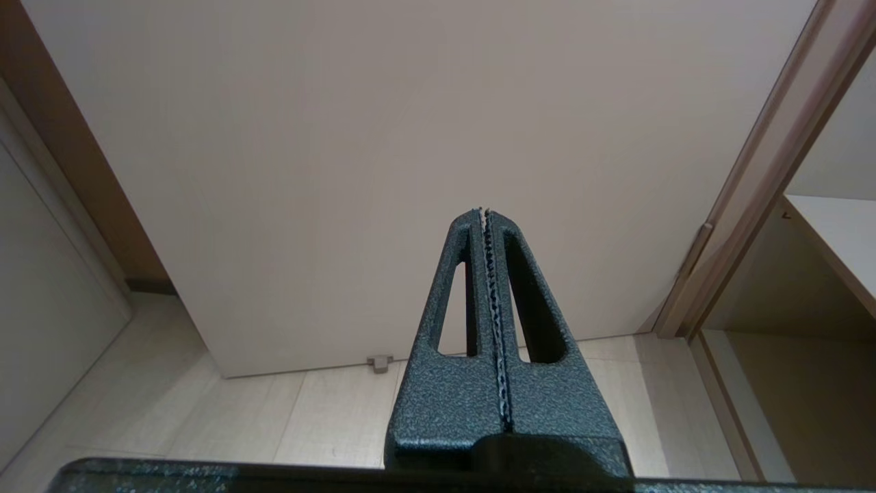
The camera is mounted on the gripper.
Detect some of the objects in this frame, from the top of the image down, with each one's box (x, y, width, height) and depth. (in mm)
1. white door: [22, 0, 792, 376]; 575 mm
2. white door: [0, 125, 128, 345]; 786 mm

